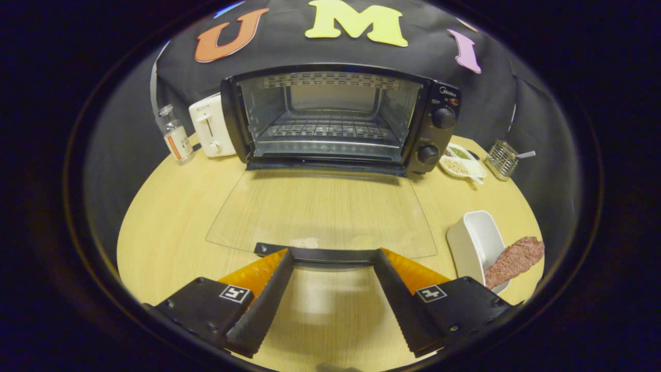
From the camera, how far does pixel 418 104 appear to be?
0.598 ft

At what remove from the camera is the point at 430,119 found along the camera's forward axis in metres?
0.190

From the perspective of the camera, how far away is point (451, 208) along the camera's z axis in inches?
9.30

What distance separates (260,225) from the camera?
0.201 meters

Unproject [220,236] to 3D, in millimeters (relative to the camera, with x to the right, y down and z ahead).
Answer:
(-156, 76, 178)

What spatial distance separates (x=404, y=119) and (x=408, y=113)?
18 millimetres

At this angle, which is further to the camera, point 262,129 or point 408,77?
point 262,129

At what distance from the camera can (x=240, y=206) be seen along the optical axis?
22.2 cm

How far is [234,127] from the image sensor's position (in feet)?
0.681

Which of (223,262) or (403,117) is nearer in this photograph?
(223,262)

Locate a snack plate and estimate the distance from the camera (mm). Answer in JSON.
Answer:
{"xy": [460, 163], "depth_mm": 329}

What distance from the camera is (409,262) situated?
0.369ft

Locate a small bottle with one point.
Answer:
[174, 135]

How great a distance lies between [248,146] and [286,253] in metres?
0.211

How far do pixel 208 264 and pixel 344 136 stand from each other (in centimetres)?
33.0

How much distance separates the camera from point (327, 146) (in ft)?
0.903

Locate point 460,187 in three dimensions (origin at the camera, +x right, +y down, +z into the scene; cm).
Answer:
(26.9, -0.2, 28.1)

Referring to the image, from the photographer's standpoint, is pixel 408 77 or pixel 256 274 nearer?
pixel 256 274

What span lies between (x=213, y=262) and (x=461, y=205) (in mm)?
406
